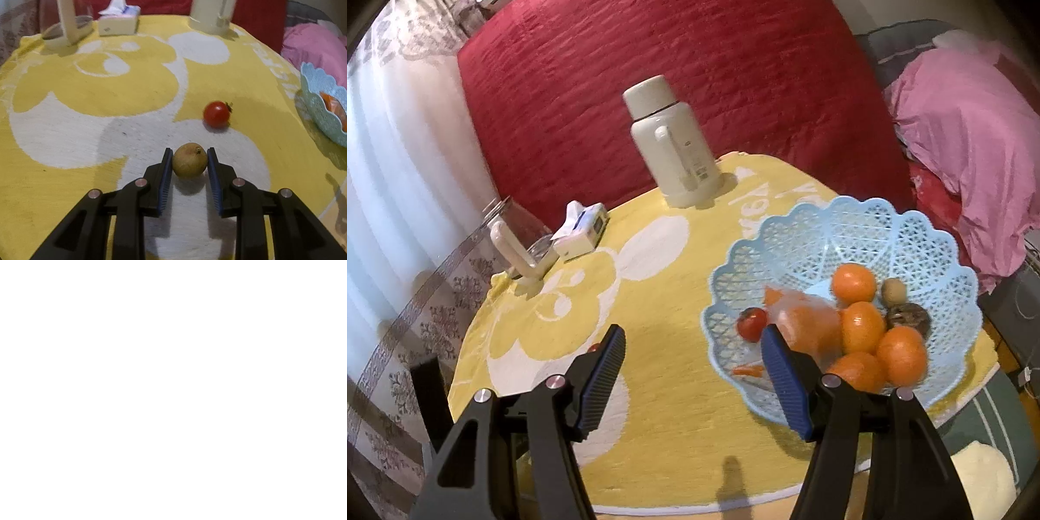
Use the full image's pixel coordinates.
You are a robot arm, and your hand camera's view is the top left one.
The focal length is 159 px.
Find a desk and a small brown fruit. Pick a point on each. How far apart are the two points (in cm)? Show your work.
Desk: pixel (63, 122), depth ~ 14.5 cm
Small brown fruit: pixel (189, 160), depth ~ 10.8 cm
Gap in the image plane ~ 15.4 cm
Depth gap = 14.5 - 10.8 = 3.7 cm
Total distance = sqrt(gap in the image plane**2 + depth gap**2) = sqrt(15.4**2 + 3.7**2) = 15.8 cm
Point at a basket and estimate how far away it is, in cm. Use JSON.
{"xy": [317, 107], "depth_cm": 17.6}
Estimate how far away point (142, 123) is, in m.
0.167
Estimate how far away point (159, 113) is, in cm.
18.1
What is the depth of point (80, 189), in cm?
10.4
